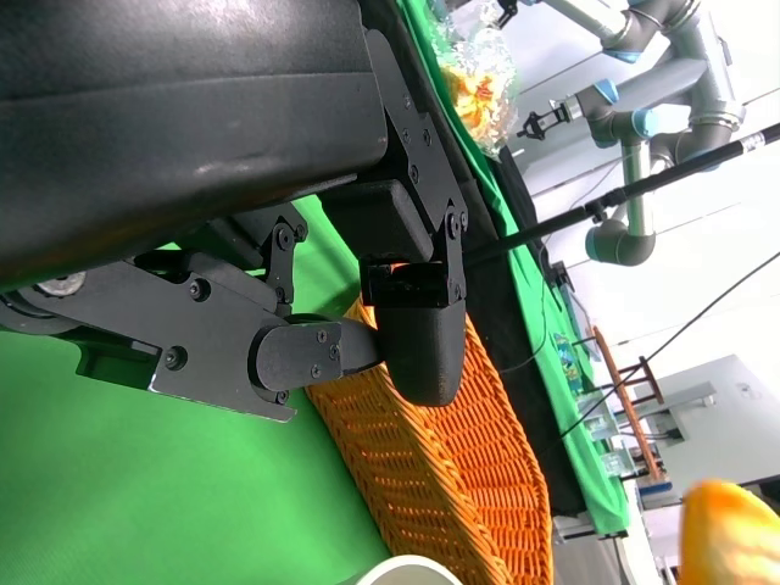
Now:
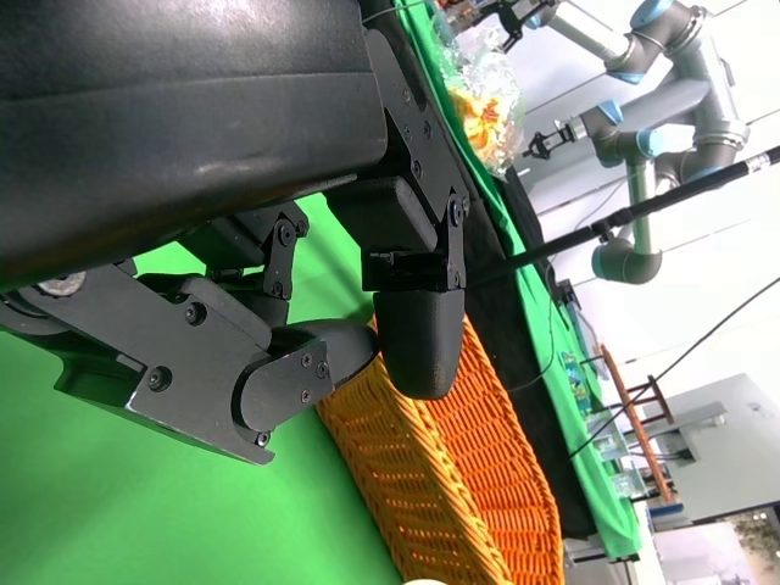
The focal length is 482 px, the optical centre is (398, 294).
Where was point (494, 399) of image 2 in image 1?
[484, 378]
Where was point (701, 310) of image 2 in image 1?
[693, 291]
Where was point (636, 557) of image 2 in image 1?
[625, 534]
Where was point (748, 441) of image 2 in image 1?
[736, 421]
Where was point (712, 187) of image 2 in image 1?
[707, 166]
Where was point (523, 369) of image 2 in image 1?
[515, 350]
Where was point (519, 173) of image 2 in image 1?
[513, 154]
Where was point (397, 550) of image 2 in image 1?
[386, 527]
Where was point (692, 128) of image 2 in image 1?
[688, 108]
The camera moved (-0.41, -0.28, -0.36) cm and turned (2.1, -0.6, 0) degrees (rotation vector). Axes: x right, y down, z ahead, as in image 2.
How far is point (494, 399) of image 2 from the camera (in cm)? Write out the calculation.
Match in image 1: (484, 378)
Lens distortion: small
Corrected for the turn = (484, 378) rotated by (-2.1, 0.6, 0) degrees = (490, 397)
Shift in x = 490 - 494 = -4 px, too small to triangulate
Estimated depth ≈ 45.8 cm
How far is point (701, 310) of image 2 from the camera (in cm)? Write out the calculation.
Match in image 1: (693, 291)
Lens distortion: small
Corrected for the turn = (693, 291) rotated by (-2.1, 0.6, 0) degrees = (700, 309)
Shift in x = 700 - 701 = -1 px, too small to triangulate
Estimated depth ≈ 200.1 cm
